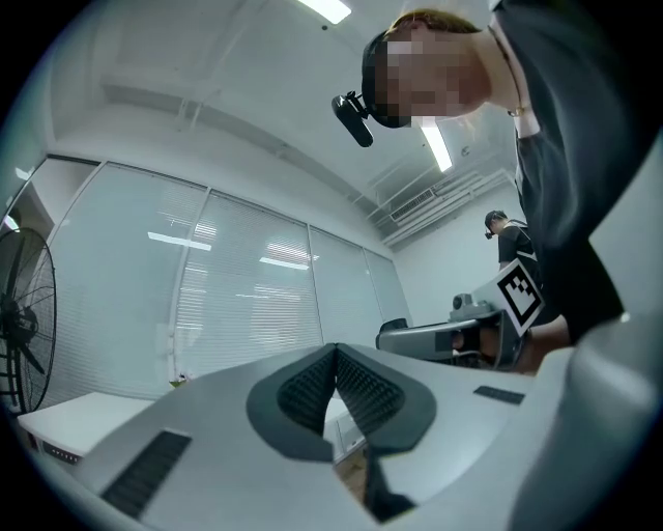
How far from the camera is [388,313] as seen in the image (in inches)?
82.22

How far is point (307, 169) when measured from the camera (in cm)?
217.1

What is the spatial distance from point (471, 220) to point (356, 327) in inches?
110.38

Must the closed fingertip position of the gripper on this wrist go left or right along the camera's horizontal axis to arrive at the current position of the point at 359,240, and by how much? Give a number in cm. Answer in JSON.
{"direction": "right", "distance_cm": 42.7}

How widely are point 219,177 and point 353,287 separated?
1.785 metres

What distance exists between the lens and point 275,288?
1142 millimetres

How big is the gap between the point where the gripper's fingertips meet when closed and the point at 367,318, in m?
1.748

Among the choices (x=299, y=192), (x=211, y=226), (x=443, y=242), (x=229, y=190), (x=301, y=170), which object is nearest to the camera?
(x=211, y=226)

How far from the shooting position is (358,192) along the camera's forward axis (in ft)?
8.883

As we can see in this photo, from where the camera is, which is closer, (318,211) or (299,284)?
(299,284)

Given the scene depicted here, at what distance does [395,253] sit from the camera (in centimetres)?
314.4

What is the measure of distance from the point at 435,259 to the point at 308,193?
2.461 m

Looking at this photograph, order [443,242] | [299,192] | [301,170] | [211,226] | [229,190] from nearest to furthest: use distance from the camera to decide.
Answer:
1. [211,226]
2. [229,190]
3. [299,192]
4. [301,170]
5. [443,242]

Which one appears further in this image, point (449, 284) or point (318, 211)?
point (449, 284)

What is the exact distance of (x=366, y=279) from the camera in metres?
2.057

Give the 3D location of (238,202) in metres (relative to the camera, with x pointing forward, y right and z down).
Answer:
(1.215, -0.836, -0.571)

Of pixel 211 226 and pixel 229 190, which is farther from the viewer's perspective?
pixel 229 190

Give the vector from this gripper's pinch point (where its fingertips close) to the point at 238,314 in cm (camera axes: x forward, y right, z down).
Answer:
(77.7, -60.6, 25.7)

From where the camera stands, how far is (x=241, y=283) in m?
0.988

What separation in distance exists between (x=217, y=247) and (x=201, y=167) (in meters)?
0.830

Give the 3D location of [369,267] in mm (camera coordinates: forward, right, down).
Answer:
(2253, 546, 10)

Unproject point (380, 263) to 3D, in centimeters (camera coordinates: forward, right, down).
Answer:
(258.9, 82.9, -4.1)

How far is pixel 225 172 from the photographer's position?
3.856 feet

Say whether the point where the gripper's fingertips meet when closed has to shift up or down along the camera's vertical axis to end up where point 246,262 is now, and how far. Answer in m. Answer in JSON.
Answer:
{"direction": "up", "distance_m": 0.079}

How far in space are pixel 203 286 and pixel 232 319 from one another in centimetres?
27.7

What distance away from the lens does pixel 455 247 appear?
7.737ft

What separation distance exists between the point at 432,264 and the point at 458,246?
584 mm
